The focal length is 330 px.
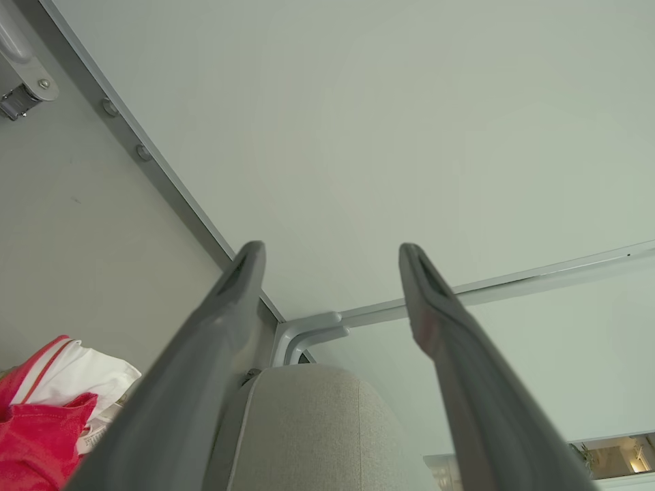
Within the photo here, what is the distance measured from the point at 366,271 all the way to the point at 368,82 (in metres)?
0.43

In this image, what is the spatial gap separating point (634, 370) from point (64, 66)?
1.62m

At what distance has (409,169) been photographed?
2.244 ft

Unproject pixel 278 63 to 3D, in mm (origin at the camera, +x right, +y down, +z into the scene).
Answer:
(-86, -317, 588)

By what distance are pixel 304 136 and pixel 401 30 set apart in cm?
24.0

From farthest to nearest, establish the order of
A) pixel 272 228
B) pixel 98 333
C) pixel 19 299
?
pixel 272 228
pixel 98 333
pixel 19 299

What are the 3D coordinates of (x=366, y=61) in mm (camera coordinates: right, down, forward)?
(66, -313, 578)

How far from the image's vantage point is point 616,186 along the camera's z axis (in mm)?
647

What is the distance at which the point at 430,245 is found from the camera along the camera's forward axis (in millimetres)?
778

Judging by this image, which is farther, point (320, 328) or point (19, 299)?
point (320, 328)

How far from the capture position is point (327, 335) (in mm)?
941

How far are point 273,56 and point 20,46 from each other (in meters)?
0.37

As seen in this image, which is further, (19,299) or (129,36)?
(129,36)

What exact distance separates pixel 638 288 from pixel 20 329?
120.3cm

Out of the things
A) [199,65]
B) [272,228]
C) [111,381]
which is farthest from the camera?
[272,228]

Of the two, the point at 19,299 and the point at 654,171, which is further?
the point at 654,171

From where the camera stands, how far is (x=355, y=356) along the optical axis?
3.402ft

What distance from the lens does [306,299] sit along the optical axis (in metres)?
0.91

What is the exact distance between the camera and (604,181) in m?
0.65

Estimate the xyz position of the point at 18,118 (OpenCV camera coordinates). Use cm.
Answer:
(-45.4, -18.7, 46.9)

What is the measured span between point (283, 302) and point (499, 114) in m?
0.67

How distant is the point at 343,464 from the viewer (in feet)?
1.67

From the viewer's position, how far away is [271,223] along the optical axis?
0.78m
